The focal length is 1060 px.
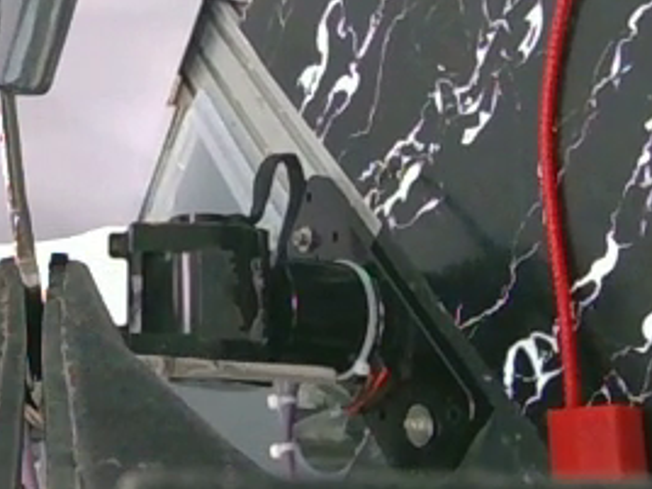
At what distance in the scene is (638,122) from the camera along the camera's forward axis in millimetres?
461

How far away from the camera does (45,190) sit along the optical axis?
855mm

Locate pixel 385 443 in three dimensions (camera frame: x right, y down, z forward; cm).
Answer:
(2.7, 10.2, 58.3)

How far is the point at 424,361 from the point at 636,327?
0.415ft

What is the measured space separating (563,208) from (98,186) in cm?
47.9

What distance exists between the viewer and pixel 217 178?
2.560 ft

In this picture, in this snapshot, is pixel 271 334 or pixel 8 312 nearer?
pixel 8 312

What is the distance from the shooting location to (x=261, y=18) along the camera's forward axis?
746mm

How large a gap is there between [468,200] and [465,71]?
65 millimetres

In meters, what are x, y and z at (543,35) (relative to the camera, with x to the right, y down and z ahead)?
(0.095, -0.096, 0.509)

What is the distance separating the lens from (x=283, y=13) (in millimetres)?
720

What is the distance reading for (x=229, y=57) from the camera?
0.79 meters

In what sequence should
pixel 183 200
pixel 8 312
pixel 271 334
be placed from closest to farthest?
pixel 8 312
pixel 271 334
pixel 183 200

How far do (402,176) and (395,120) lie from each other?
0.03 metres

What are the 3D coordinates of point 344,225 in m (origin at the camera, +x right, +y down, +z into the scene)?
(0.008, -0.012, 0.627)

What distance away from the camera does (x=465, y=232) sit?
54.4 centimetres

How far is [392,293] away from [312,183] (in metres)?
0.11

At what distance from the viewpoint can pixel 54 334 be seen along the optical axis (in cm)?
11.0

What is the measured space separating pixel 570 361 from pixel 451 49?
0.18 meters

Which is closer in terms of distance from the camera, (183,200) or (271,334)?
(271,334)

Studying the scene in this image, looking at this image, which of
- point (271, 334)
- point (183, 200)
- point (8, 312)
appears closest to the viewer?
point (8, 312)

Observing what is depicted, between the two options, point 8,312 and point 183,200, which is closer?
point 8,312

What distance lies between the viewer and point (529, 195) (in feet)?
1.67
